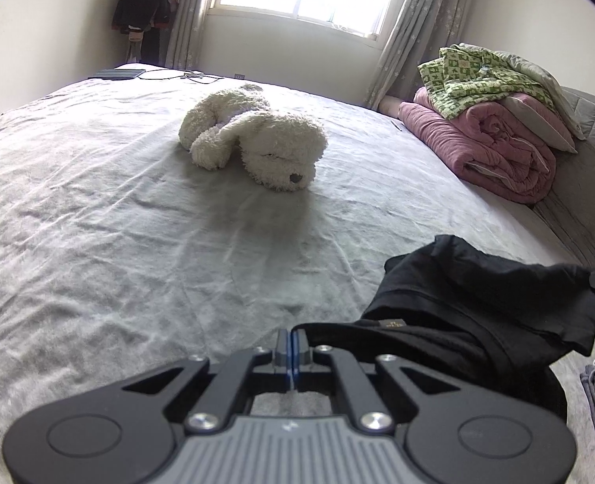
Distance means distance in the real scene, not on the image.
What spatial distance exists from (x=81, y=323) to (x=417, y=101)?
1453 mm

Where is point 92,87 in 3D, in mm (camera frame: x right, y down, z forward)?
(-785, -625, 822)

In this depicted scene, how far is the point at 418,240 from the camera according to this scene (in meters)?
0.430

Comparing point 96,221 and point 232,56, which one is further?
point 232,56

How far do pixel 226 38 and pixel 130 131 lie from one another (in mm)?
2064

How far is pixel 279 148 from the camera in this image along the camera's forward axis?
40.1cm

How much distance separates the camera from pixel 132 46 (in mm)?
1710

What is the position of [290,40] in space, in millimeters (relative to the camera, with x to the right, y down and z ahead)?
(-40, -1641, 1990)

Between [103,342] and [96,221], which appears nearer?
[103,342]

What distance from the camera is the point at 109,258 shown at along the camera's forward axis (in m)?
0.242

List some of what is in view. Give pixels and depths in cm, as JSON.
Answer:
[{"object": "white plush dog", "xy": [254, 138], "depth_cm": 40.1}, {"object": "rolled pink quilt", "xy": [486, 150], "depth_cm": 81.2}, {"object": "grey bed sheet", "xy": [116, 225], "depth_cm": 28.0}, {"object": "green patterned cloth", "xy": [471, 79], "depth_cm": 88.4}]

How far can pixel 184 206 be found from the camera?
0.344 m

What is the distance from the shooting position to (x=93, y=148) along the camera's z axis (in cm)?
41.6

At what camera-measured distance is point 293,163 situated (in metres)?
0.420

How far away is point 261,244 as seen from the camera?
32.1 centimetres

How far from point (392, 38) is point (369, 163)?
1.894 meters

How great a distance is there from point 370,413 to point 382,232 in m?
0.373
